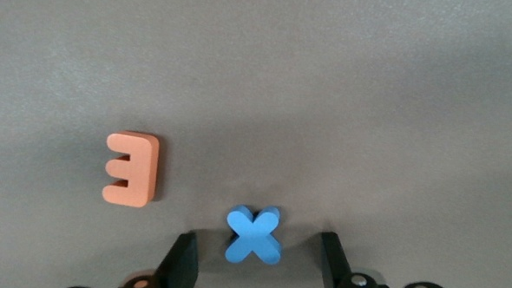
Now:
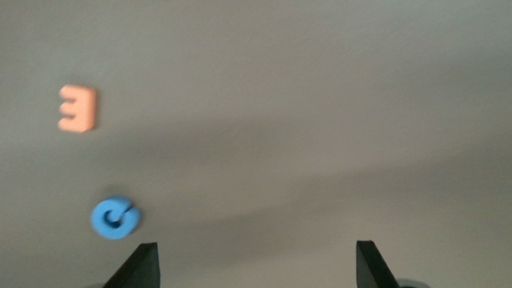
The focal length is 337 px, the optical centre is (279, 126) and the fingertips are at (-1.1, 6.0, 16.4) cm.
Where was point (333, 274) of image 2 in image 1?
out of view
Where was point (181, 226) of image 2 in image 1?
out of view
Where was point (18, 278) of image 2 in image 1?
out of view
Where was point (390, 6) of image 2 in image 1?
out of view
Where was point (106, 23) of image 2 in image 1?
[184, 29]
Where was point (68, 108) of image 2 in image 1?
[118, 169]
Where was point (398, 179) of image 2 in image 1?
out of view
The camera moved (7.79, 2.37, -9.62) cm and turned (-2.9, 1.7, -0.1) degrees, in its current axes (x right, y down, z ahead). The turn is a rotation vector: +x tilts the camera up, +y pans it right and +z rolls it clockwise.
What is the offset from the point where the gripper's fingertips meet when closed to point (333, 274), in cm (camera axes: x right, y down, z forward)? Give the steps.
In image 1: out of view, so can't triangulate
Depth ≈ 26.6 cm
Right of the camera = (x - centre x) × depth / focal length = (333 - 279) × 26.6 / 337 = 4.3 cm
Down from the camera = (y - centre y) × depth / focal length = (274 - 126) × 26.6 / 337 = 11.7 cm
Offset = (right, down, depth) - fingertips = (4.3, 11.7, 26.6) - (-1.1, 6.0, 16.4) = (5.4, 5.7, 10.2) cm
Between the fingers? no
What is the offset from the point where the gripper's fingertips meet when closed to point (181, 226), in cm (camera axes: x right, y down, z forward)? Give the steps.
In image 1: out of view, so can't triangulate
Depth ≈ 26.2 cm
Right of the camera = (x - centre x) × depth / focal length = (181 - 279) × 26.2 / 337 = -7.6 cm
Down from the camera = (y - centre y) × depth / focal length = (226 - 126) × 26.2 / 337 = 7.8 cm
Offset = (right, down, depth) - fingertips = (-7.6, 7.8, 26.2) - (-1.1, 6.0, 16.4) = (-6.5, 1.8, 9.8) cm
Between the fingers? no
